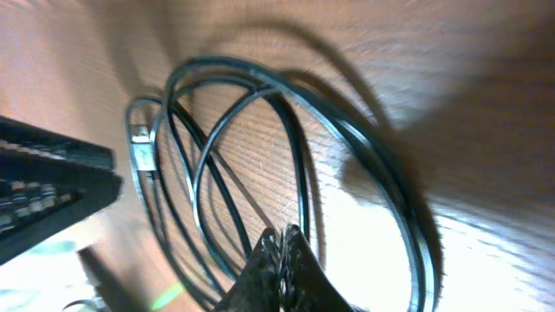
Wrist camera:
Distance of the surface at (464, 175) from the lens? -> Depth: 3.2 inches.
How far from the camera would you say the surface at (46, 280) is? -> 32.9 inches from the camera.
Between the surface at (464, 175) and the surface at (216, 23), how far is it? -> Estimated: 4.5 inches.
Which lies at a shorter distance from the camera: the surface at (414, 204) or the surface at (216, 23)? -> The surface at (414, 204) is closest.
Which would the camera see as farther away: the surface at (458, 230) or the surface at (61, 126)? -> Probably the surface at (61, 126).
